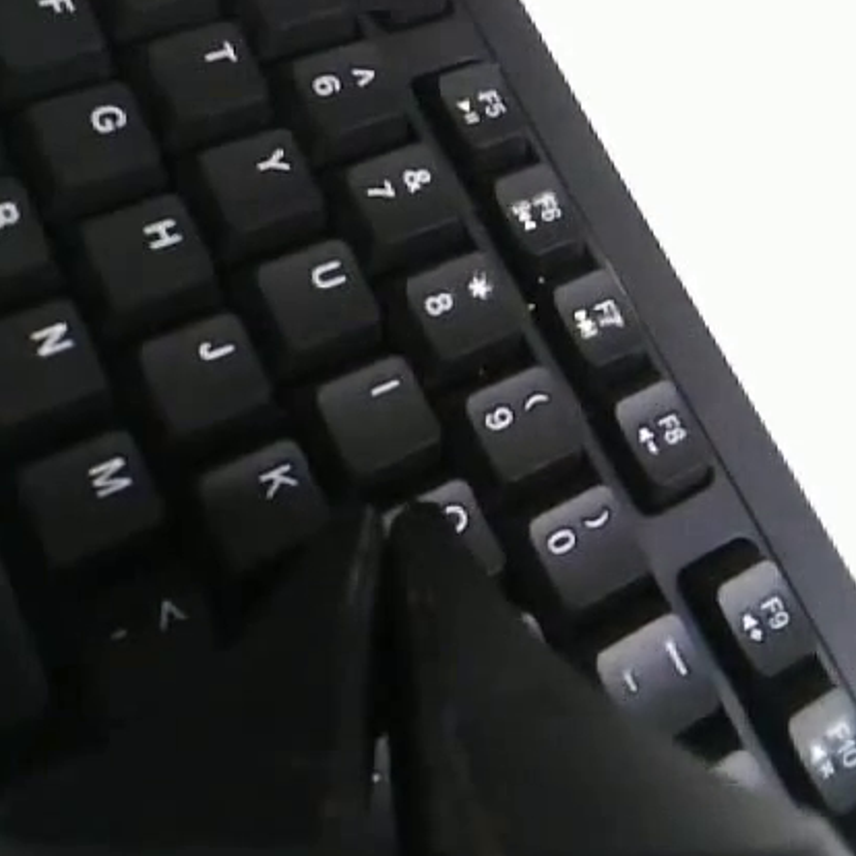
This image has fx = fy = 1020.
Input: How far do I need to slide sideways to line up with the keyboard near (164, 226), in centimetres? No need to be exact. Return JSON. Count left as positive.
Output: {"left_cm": 3}
